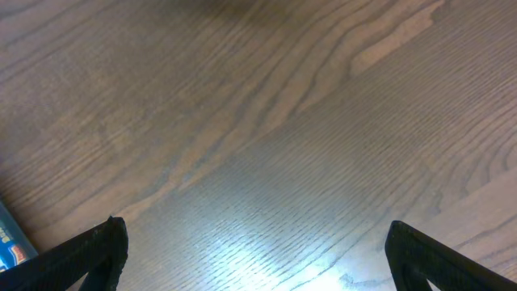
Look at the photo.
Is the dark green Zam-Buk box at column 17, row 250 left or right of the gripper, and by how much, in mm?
left: 244
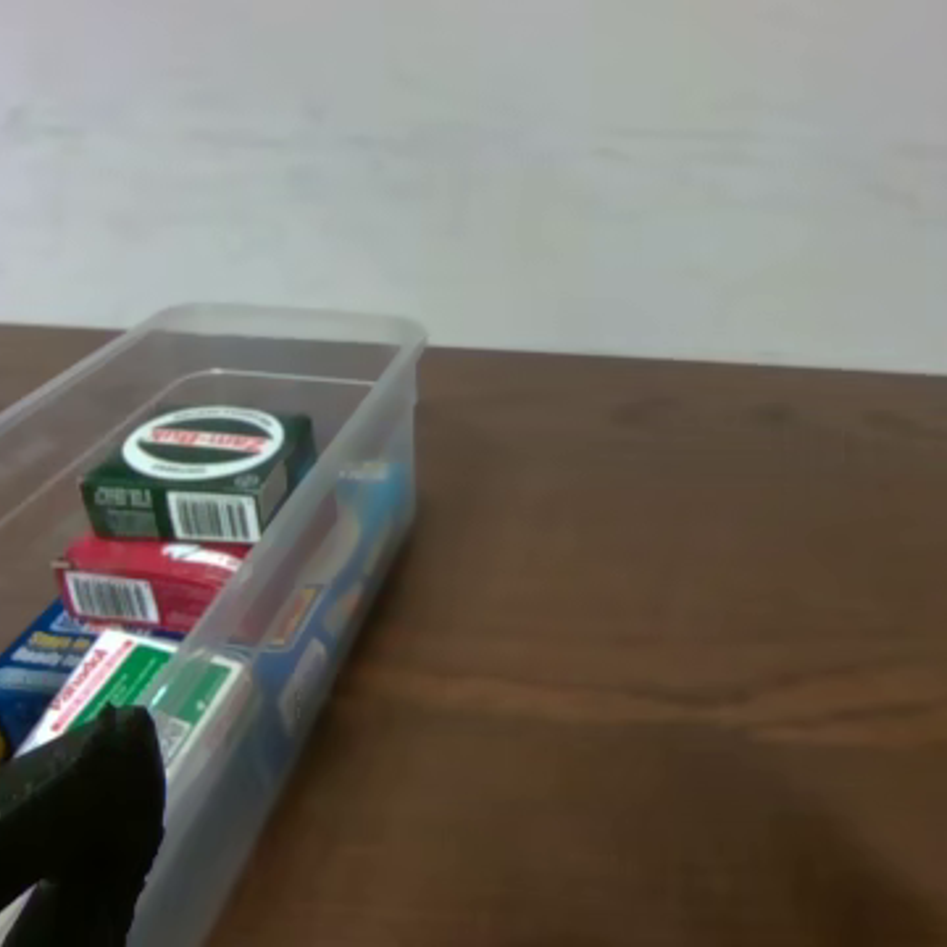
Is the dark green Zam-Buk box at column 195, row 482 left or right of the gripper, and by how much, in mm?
left: 131
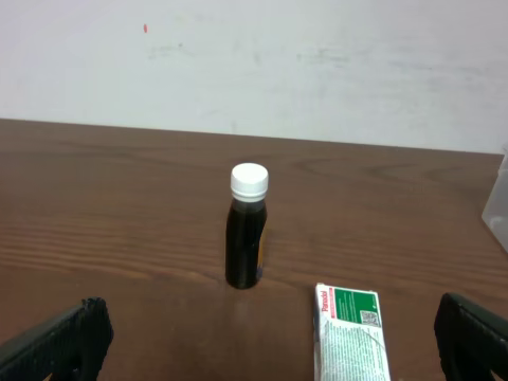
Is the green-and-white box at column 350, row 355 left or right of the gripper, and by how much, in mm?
right: 59
